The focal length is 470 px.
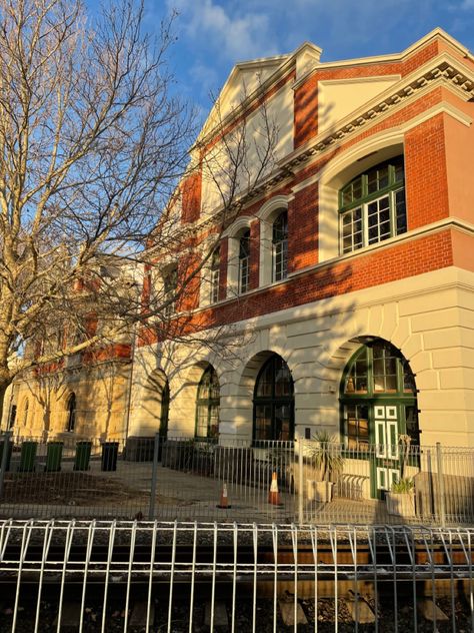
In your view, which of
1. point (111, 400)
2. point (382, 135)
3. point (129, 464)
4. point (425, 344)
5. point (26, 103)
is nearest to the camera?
point (26, 103)

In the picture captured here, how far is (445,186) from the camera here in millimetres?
10477

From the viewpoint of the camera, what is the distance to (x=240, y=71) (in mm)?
19312

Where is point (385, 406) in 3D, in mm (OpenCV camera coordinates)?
(3654, 2202, 11633)

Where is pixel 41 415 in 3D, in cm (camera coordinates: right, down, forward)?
(-1495, 753, 3616)

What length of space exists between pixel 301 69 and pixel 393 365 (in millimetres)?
10452

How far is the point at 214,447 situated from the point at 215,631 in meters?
9.25

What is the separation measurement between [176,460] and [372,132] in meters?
12.3

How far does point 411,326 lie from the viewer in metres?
10.7

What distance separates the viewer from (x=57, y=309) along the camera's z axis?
10.1m

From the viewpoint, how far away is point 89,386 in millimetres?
28734

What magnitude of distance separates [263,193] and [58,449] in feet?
34.7

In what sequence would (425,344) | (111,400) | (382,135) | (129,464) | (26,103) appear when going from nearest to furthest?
(26,103), (425,344), (382,135), (129,464), (111,400)

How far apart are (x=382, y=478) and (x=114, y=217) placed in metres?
8.57

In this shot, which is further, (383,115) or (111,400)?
(111,400)

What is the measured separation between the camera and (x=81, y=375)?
29234 millimetres

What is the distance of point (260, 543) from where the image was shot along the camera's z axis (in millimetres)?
6727

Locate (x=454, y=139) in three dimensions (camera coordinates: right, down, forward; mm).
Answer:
(5018, -4072, 10906)

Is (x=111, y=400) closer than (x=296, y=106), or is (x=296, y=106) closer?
(x=296, y=106)

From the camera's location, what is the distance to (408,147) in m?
11.6

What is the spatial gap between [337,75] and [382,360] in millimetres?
8903

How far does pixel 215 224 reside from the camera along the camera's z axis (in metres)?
18.2

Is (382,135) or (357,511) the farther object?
(382,135)
